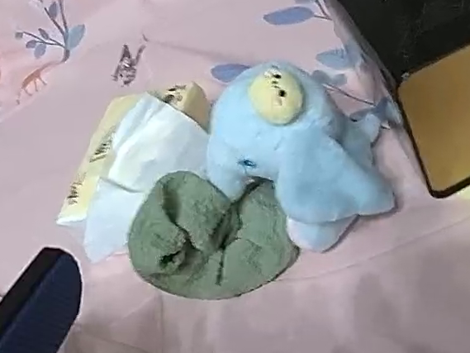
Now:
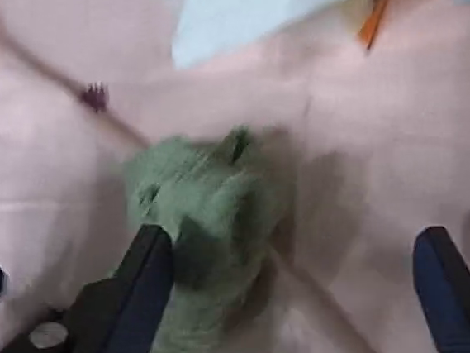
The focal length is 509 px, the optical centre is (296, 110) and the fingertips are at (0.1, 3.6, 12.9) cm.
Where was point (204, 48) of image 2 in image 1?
[97, 258]
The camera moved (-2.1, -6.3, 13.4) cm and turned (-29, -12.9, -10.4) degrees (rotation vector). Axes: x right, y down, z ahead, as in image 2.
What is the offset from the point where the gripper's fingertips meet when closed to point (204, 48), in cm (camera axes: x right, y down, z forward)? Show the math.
In image 1: (97, 258)
Lens distortion: too large to triangulate
Depth ≈ 16.2 cm
Right of the camera = (x − centre x) × depth ÷ focal length = (204 − 296) × 16.2 ÷ 509 = -2.9 cm
Down from the camera = (y − centre y) × depth ÷ focal length = (48 − 110) × 16.2 ÷ 509 = -2.0 cm
From the fingertips = (right, down, depth) − fingertips = (-2.9, -2.0, 16.2) − (0.1, 3.6, 12.9) = (-3.0, -5.6, 3.3) cm
Is that point where the fingertips would close? no
